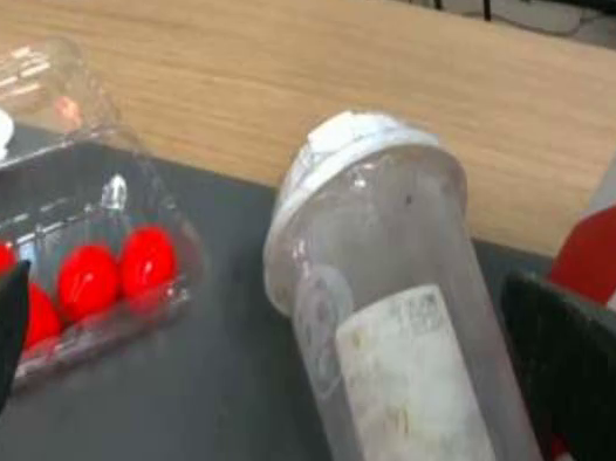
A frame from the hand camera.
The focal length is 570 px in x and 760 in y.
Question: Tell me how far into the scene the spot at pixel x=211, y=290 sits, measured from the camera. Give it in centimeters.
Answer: Roughly 28.3 centimeters.

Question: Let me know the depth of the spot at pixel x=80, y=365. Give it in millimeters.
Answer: Roughly 242 millimeters.

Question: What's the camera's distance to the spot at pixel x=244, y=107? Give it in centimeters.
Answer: Roughly 39.2 centimeters.

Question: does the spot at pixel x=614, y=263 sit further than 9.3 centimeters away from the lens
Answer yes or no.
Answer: Yes.

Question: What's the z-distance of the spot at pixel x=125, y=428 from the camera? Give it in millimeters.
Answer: Roughly 229 millimeters.

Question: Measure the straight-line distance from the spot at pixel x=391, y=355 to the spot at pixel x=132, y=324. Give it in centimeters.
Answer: Roughly 11.9 centimeters.

